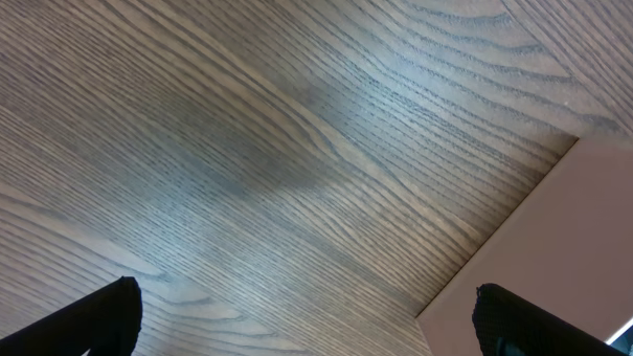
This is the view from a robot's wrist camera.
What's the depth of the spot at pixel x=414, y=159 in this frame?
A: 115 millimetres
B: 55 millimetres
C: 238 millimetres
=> C: 238 millimetres
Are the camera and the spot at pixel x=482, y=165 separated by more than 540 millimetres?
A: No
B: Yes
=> A: No
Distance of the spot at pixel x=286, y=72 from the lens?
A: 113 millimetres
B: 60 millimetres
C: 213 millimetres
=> C: 213 millimetres
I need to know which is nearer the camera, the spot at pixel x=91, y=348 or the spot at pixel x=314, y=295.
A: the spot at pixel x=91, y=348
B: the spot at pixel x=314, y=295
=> A: the spot at pixel x=91, y=348
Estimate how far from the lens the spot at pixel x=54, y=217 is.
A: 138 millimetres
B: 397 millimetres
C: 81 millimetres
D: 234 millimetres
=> D: 234 millimetres
